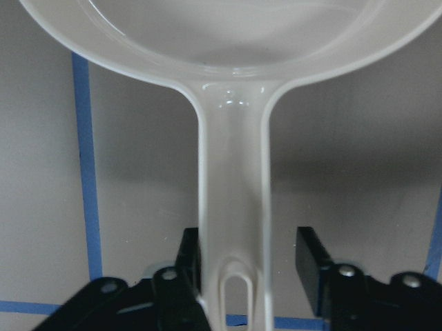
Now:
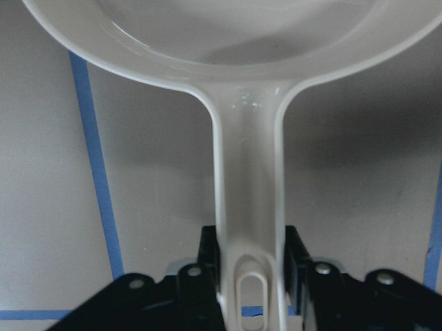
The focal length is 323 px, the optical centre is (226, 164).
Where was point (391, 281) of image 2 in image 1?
on the gripper
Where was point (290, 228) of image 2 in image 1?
on the gripper
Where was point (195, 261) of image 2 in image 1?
on the gripper
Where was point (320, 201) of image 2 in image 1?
[316, 207]
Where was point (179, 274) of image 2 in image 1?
on the gripper
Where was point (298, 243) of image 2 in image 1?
on the gripper
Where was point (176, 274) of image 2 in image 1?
on the gripper
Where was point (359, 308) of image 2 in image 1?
on the gripper
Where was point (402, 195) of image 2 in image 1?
[402, 206]
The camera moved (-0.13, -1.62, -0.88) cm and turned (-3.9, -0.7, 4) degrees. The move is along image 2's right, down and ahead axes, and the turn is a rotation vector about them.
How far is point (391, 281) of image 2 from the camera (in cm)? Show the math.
Match in image 1: it moves with the camera, so can't triangulate
Depth by eye ≈ 10.2 cm
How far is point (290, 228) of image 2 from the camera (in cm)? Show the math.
Match in image 1: it moves with the camera, so can't triangulate
Depth by eye ≈ 15.0 cm
